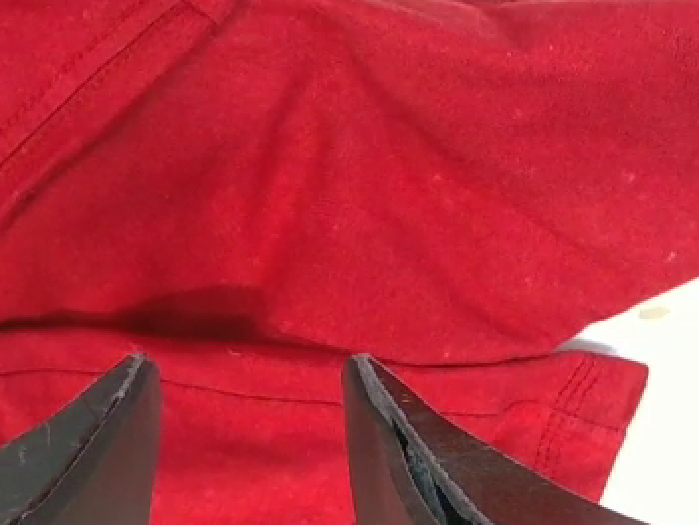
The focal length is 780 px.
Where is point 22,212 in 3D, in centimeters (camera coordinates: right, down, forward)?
(-8.5, -1.3, 19.5)

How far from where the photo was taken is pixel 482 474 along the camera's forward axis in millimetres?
90

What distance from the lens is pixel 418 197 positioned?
0.721 ft

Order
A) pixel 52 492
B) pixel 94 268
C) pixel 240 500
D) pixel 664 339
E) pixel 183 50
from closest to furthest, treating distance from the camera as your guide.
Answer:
1. pixel 52 492
2. pixel 183 50
3. pixel 94 268
4. pixel 240 500
5. pixel 664 339

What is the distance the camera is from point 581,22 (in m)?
0.20

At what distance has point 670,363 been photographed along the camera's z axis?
0.27m

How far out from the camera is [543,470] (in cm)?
26.7

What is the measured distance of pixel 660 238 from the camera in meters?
0.23

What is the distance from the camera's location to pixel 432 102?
0.20 m

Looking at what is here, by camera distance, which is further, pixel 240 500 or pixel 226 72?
pixel 240 500

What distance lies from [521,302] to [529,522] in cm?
16.6

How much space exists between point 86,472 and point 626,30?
17.4cm

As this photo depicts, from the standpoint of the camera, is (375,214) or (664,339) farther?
(664,339)

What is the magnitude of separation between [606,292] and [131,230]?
0.454ft

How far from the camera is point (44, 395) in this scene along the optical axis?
220mm

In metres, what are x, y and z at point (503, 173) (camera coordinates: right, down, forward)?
(0.041, -0.024, 0.217)

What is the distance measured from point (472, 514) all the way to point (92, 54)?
0.15 m

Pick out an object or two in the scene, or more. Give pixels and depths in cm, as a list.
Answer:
- red cloth (260, 46): 19.7 cm
